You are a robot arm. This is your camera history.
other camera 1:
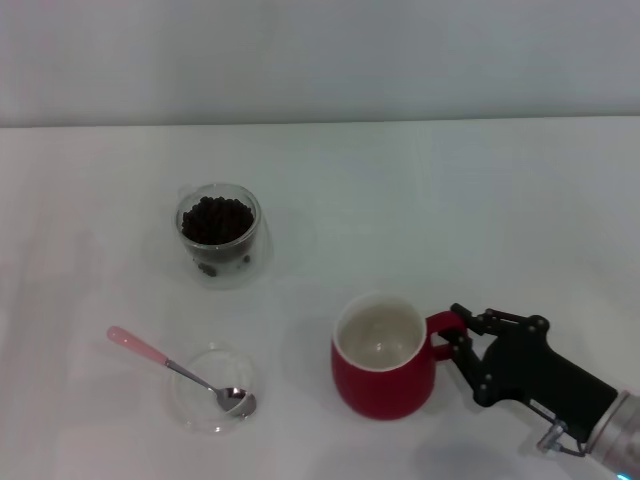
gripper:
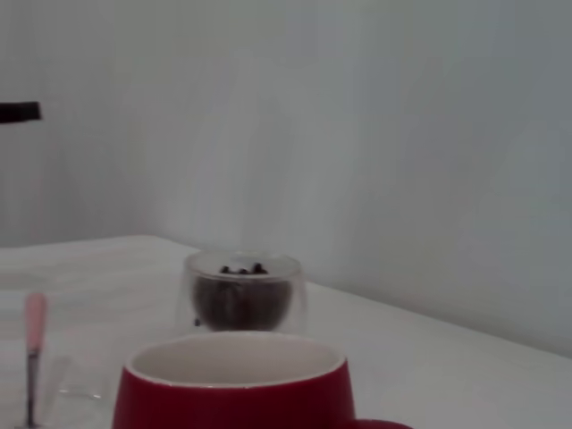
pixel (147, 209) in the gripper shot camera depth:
80.5 centimeters
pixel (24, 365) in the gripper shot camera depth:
40.8 centimeters
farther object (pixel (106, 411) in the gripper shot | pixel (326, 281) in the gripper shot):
pixel (326, 281) in the gripper shot
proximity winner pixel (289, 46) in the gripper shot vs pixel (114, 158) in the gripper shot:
pixel (289, 46) in the gripper shot
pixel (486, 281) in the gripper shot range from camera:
49.7 centimeters
